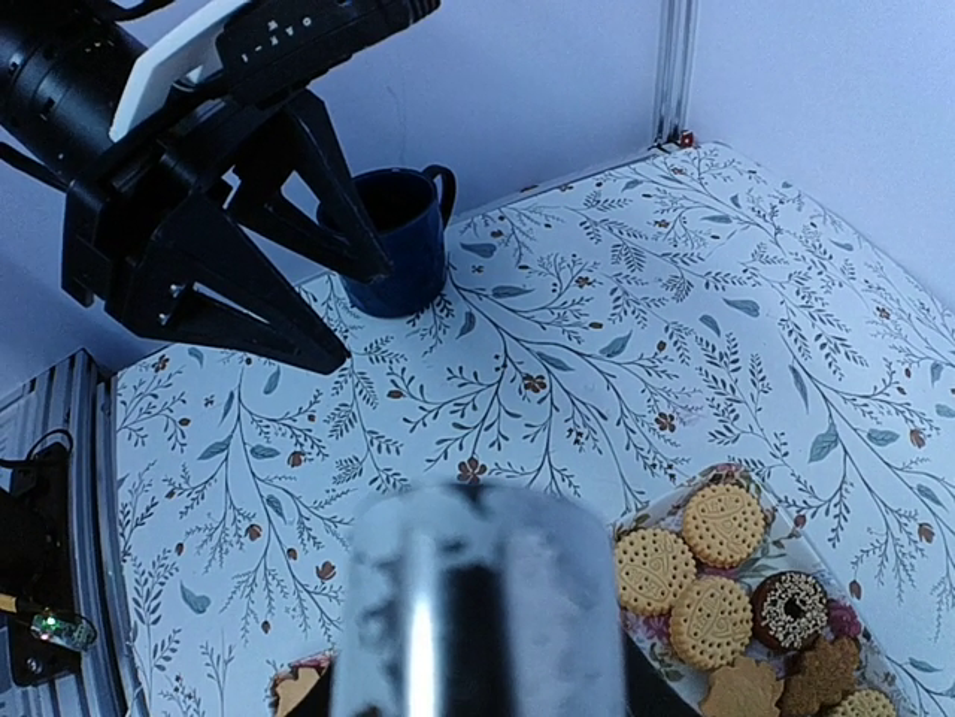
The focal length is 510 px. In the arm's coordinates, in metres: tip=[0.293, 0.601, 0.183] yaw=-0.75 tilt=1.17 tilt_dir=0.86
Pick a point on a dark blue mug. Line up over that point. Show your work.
Dark blue mug: at (420, 227)
Where the gripper would land: (516, 682)
Offset right in the picture ≈ -0.046 m
Offset up in the picture ≈ 0.261 m
Picture right, in the arm's axes = (cos(yaw), sin(yaw)) = (cos(-0.75), sin(-0.75)) = (0.732, -0.682)
Picture up, in the arm's axes = (-sin(yaw), cos(yaw)) = (0.682, 0.732)
Move = offset right * picture right + offset up * picture up = -0.046 * (0.732, -0.682) + 0.261 * (0.682, 0.732) = (0.144, 0.222) m
Target = tip + move = (0.293, 0.601) + (0.144, 0.222) = (0.437, 0.823) m
Length of the move = sqrt(0.144^2 + 0.222^2) = 0.265 m
Lined up already (within 0.02 m)? 0.265 >= 0.02, so no
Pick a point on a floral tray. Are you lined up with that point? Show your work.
Floral tray: at (787, 548)
Where the gripper would land: (516, 682)
Offset right in the picture ≈ 0.155 m
Offset up in the picture ≈ 0.049 m
Picture right, in the arm's axes = (cos(yaw), sin(yaw)) = (cos(-0.75), sin(-0.75)) = (0.732, -0.682)
Picture up, in the arm's axes = (-sin(yaw), cos(yaw)) = (0.682, 0.732)
Move = offset right * picture right + offset up * picture up = 0.155 * (0.732, -0.682) + 0.049 * (0.682, 0.732) = (0.147, -0.070) m
Target = tip + move = (0.293, 0.601) + (0.147, -0.070) = (0.440, 0.531) m
Length of the move = sqrt(0.147^2 + (-0.070)^2) = 0.163 m
Lined up (within 0.02 m)? 0.163 >= 0.02, so no
